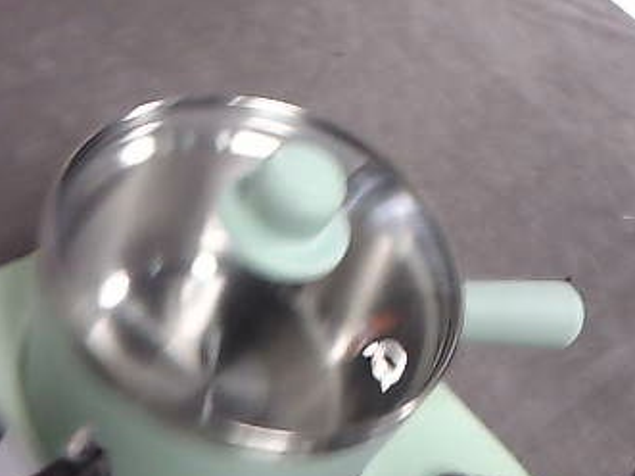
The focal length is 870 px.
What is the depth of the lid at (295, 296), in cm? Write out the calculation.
Physical size ≈ 15.3 cm
Edge pixels: (59, 178), (442, 370)
Size in pixels = √((442 - 59)² + (370 - 178)²) = 428 px
Depth = focal length · physical size / size in pixels = 870 · 15.3 / 428 = 31.1 cm
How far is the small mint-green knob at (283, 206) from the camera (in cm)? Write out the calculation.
Physical size ≈ 4.6 cm
Edge pixels: (283, 146), (283, 281)
Size in pixels = 281 - 146 = 135 px
Depth = focal length · physical size / size in pixels = 870 · 4.6 / 135 = 29.6 cm
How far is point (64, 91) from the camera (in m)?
0.539
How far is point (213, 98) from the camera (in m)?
0.354
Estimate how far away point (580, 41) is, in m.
0.828
